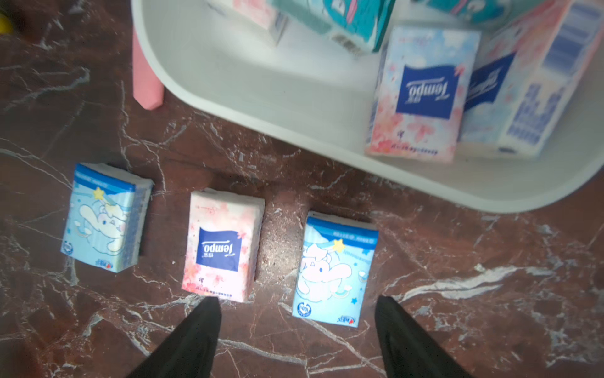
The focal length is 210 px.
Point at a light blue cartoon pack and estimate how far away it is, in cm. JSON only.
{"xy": [340, 242], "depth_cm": 15.3}
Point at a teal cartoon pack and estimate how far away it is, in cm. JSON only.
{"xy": [349, 21], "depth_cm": 12.5}
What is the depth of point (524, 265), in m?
0.171
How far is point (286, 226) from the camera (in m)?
0.184
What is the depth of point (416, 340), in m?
0.067
